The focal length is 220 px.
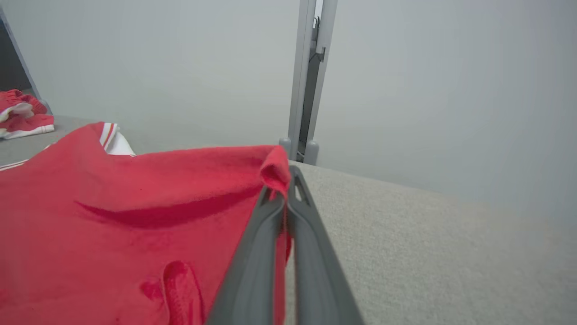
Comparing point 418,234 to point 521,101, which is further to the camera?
point 521,101

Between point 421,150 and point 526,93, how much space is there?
24.9 cm

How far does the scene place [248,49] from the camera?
1.839 ft

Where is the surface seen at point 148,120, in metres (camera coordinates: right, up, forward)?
(-0.480, 0.200, 0.740)

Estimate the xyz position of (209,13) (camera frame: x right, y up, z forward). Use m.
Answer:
(-0.197, 0.411, 0.535)

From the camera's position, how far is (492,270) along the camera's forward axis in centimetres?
21.0

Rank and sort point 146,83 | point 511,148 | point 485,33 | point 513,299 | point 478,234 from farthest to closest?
point 146,83 > point 511,148 > point 485,33 > point 478,234 > point 513,299

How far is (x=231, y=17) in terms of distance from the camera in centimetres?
53.0

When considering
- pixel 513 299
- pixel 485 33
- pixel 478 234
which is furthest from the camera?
pixel 485 33

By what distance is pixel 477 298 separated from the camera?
184 mm

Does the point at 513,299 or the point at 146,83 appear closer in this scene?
the point at 513,299

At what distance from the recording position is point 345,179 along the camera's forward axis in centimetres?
33.1

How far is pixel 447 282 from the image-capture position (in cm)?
19.5

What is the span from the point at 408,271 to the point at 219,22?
652 mm

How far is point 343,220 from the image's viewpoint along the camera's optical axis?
9.85 inches

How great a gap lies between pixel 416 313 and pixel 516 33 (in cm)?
60.8

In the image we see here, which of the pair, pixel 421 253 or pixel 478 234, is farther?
pixel 478 234

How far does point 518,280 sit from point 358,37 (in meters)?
0.527

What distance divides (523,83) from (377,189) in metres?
0.484

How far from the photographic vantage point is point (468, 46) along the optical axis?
0.457 m

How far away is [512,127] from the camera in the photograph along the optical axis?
512 mm

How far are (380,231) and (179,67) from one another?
0.680 metres

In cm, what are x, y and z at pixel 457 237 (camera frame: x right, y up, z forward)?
(19.4, -6.7, 24.6)
